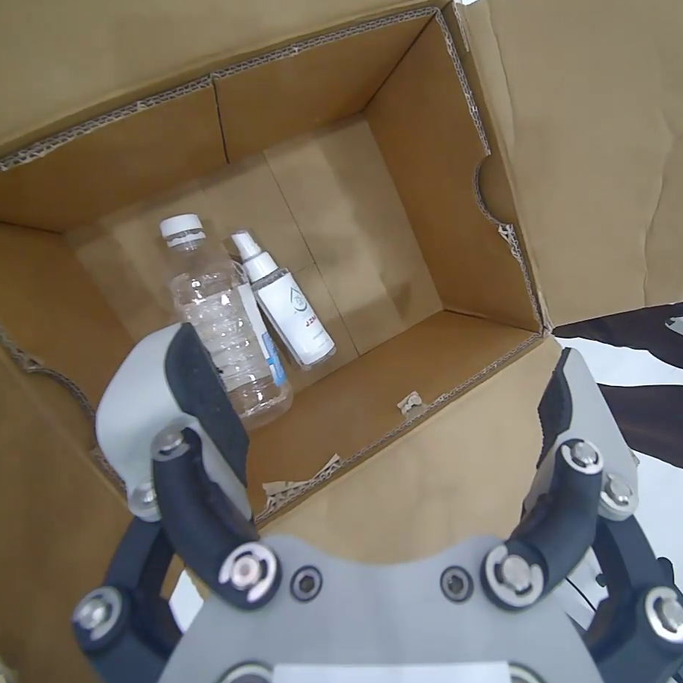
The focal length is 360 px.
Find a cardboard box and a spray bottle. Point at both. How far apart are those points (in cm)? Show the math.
Cardboard box: pixel (407, 163), depth ≈ 32.6 cm
Spray bottle: pixel (288, 311), depth ≈ 31.9 cm
Gap in the image plane ≈ 17.5 cm
Depth gap = 32.6 - 31.9 = 0.7 cm
Straight-line distance = √(gap in the image plane² + depth gap²) = √(17.5² + 0.7²) = 17.5 cm
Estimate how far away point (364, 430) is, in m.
0.256
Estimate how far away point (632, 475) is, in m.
0.085
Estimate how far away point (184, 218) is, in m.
0.271
